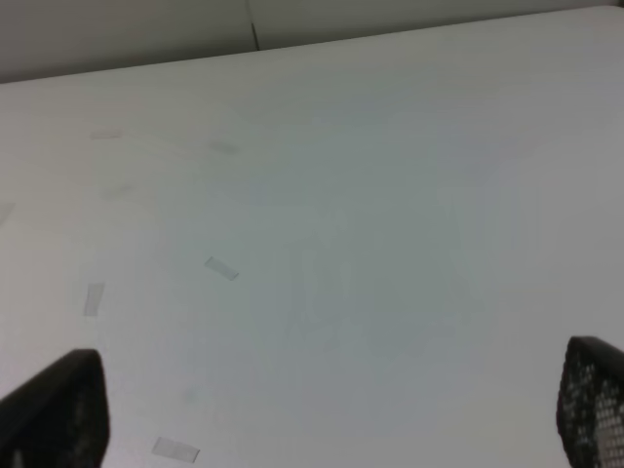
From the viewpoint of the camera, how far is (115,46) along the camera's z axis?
707 millimetres

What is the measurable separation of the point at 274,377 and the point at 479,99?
0.34 metres

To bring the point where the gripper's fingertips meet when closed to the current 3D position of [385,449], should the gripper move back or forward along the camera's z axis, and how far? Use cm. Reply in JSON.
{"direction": "forward", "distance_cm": 25.4}

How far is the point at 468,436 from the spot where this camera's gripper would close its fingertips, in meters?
0.29

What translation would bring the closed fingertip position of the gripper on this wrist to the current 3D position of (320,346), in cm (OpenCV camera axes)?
(0.2, 5.1, 30.6)

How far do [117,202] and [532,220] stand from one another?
1.187 ft

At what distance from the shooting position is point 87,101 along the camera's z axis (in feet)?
2.14

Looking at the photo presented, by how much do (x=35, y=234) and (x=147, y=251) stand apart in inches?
4.33

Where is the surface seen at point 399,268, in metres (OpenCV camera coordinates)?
(0.066, 0.027, 0.463)

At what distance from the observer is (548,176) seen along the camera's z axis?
0.51m

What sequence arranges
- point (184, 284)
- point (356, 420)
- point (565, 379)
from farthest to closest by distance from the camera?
point (184, 284), point (356, 420), point (565, 379)

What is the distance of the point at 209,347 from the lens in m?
0.44

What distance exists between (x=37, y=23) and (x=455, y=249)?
53.6 centimetres

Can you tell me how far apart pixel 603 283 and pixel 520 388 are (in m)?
0.11

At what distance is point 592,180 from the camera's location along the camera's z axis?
500mm

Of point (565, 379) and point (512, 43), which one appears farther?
point (512, 43)

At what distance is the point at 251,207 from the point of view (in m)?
0.52

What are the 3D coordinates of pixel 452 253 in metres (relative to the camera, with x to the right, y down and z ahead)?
(0.109, 0.015, 0.467)

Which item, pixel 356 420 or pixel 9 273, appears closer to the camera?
pixel 356 420

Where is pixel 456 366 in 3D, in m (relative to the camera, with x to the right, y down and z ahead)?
(0.097, 0.090, 0.405)

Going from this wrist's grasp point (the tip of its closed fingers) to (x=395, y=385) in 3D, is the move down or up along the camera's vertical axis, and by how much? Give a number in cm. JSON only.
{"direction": "down", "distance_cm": 7.2}

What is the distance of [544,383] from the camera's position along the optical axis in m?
0.39

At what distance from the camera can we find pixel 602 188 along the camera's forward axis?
0.49 metres

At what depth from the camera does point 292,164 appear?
554 millimetres

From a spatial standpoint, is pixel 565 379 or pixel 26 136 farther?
pixel 26 136

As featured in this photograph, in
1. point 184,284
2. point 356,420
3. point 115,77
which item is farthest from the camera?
point 115,77

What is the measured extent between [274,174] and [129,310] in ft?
0.58
